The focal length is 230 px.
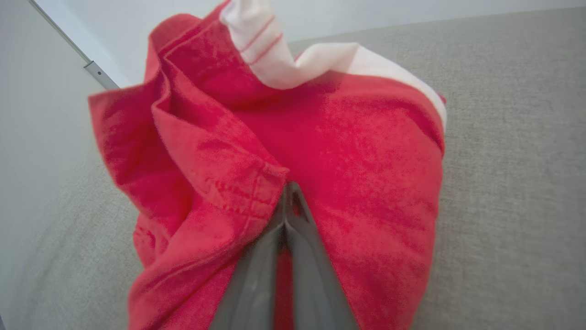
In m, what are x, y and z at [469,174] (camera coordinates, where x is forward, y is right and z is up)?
(0.094, 0.075, -0.005)

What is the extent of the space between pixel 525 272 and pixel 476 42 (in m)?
0.167

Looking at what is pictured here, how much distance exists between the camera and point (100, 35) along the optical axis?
0.712 meters

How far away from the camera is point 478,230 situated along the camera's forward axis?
79 millimetres

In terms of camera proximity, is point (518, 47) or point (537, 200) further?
point (518, 47)

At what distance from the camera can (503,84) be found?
0.123m

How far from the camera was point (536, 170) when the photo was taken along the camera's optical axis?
3.46 inches

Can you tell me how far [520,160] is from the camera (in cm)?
9.2

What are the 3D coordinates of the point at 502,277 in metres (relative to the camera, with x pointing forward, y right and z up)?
(0.069, 0.067, -0.036)

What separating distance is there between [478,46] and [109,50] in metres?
1.022

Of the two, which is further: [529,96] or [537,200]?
[529,96]

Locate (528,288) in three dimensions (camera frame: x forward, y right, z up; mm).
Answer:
(65, 74, -39)

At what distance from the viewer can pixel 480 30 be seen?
17.0 cm

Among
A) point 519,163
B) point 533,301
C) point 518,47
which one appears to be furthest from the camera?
point 518,47

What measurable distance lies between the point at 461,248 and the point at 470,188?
2.7cm

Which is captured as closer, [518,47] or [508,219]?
[508,219]

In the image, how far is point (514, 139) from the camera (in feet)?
0.325

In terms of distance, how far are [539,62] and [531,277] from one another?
14.0cm

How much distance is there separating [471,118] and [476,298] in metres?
0.088

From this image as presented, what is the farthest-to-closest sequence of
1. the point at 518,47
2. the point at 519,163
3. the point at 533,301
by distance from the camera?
1. the point at 518,47
2. the point at 519,163
3. the point at 533,301

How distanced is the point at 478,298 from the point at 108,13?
3.119ft

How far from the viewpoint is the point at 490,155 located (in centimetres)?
9.7

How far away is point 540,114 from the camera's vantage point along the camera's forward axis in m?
0.105
